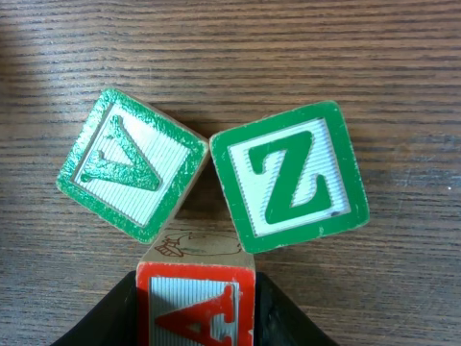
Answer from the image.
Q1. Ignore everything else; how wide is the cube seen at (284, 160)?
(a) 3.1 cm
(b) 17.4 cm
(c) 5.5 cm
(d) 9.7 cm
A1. a

